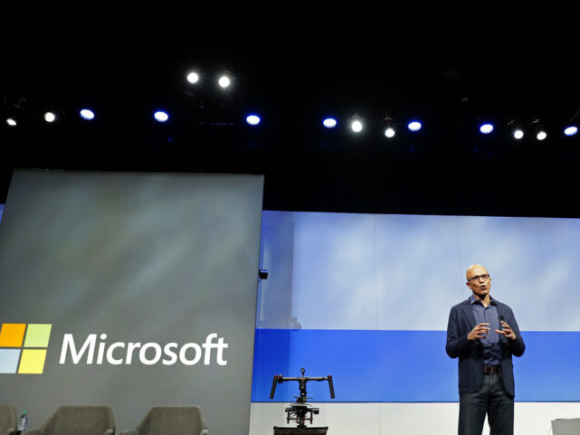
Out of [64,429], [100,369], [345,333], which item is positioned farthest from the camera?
[345,333]

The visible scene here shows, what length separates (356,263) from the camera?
6701 mm

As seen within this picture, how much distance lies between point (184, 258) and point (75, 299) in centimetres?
120

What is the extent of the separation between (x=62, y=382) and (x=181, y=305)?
1359 millimetres

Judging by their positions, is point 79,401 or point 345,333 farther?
point 345,333

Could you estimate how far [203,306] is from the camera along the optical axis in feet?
17.8

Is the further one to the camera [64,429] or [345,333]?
[345,333]

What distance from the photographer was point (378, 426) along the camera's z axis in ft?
19.5

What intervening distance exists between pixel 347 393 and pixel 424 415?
2.99 feet

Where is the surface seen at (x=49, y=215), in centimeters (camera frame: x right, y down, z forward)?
(-269, -2, 572)

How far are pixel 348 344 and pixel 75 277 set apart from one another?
3.26 m

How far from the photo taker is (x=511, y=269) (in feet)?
22.0

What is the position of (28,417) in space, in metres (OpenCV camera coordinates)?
(-2.53, 1.93, 4.93)

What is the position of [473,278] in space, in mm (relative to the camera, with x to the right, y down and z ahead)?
(1496, 494, 4228)

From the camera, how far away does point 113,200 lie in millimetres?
5816

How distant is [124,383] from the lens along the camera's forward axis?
16.7 ft

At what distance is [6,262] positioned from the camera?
5.52m

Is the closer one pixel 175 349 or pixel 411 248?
pixel 175 349

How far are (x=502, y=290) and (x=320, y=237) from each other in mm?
2399

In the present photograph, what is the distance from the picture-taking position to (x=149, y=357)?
518 centimetres

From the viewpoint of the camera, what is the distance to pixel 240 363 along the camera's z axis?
5.19 metres

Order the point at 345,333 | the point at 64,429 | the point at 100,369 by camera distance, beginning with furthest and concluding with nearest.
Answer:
the point at 345,333 → the point at 100,369 → the point at 64,429

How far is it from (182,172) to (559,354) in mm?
5047
